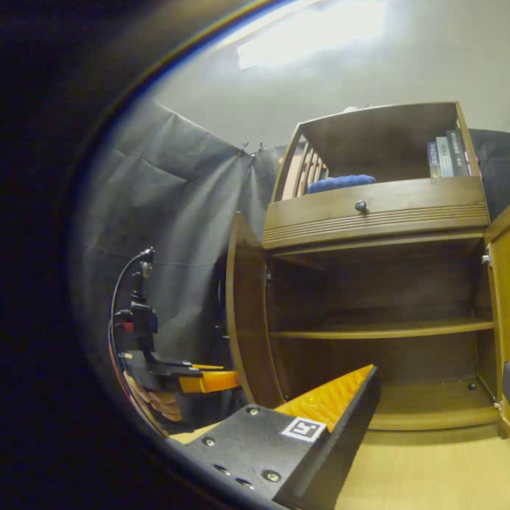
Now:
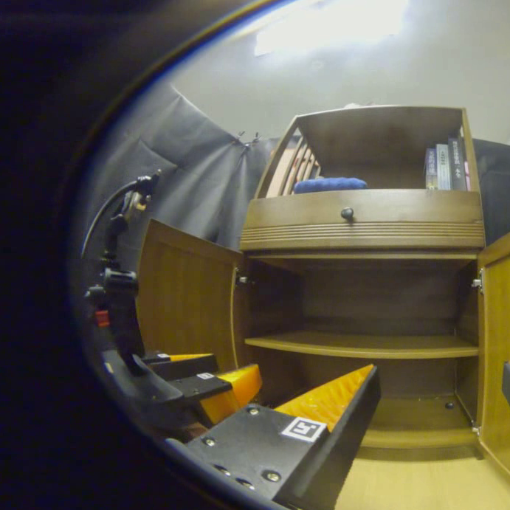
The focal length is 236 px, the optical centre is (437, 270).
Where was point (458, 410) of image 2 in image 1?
[480, 390]
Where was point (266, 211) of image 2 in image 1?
[283, 212]
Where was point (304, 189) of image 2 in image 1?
[317, 189]
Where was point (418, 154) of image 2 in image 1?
[420, 148]
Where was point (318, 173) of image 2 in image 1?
[327, 175]
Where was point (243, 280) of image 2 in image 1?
[269, 277]
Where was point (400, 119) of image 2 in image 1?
[398, 117]
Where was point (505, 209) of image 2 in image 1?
[509, 191]
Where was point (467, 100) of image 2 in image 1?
[460, 95]
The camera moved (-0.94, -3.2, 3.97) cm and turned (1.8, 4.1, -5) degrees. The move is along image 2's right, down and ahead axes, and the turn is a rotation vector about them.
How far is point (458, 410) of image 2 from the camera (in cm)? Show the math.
In image 1: (480, 390)
Lens distortion: too large to triangulate
Depth ≈ 62.4 cm
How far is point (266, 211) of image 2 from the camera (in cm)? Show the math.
In image 1: (283, 212)
Lens distortion: too large to triangulate
Depth ≈ 41.7 cm
